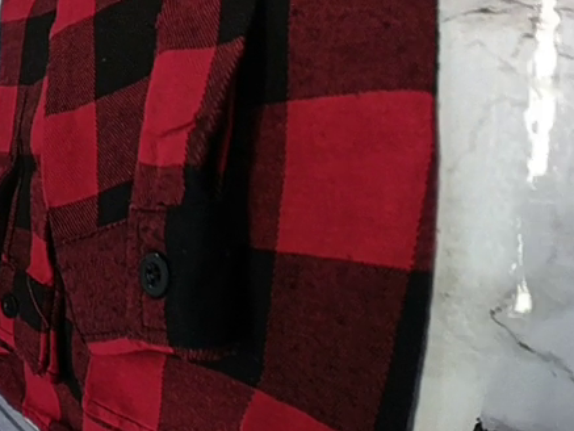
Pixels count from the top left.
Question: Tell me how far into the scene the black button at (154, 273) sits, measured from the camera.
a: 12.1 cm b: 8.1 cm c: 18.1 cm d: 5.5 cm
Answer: a: 12.1 cm

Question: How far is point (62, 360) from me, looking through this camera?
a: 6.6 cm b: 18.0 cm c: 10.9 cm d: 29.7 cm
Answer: b: 18.0 cm

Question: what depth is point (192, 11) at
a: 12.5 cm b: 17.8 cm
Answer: a: 12.5 cm

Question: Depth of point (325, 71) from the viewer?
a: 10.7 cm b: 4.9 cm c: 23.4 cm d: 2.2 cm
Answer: a: 10.7 cm

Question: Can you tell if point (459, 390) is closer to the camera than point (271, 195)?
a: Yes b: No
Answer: a: Yes

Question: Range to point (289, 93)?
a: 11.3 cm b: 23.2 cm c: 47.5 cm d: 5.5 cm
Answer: a: 11.3 cm

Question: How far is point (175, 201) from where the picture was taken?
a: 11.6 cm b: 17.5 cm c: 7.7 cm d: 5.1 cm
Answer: a: 11.6 cm

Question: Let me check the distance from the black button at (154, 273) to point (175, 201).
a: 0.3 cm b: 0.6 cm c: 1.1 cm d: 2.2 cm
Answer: d: 2.2 cm

